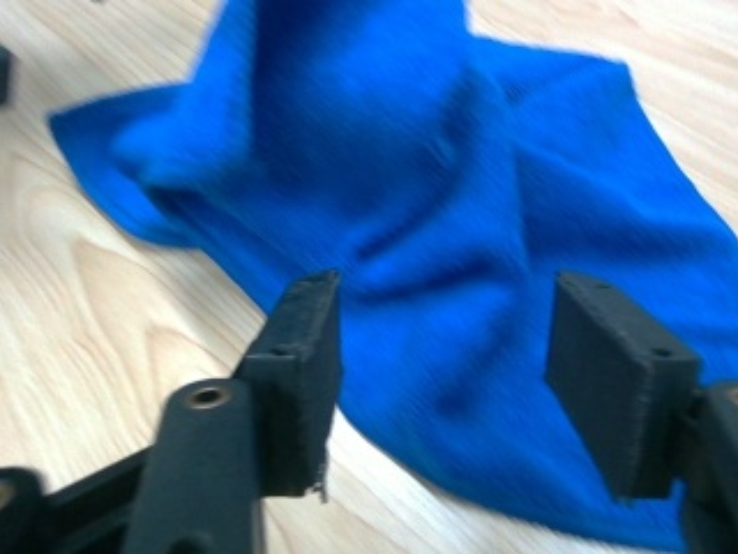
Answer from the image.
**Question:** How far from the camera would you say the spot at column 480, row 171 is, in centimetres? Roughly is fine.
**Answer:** ~14 centimetres

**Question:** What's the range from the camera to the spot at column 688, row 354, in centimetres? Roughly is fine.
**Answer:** ~7 centimetres

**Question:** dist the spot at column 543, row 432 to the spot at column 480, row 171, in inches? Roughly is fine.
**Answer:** ~3 inches

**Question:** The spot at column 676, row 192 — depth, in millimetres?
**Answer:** ~181 millimetres

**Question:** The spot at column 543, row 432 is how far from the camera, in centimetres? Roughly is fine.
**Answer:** ~13 centimetres

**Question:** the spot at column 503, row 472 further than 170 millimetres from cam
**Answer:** no

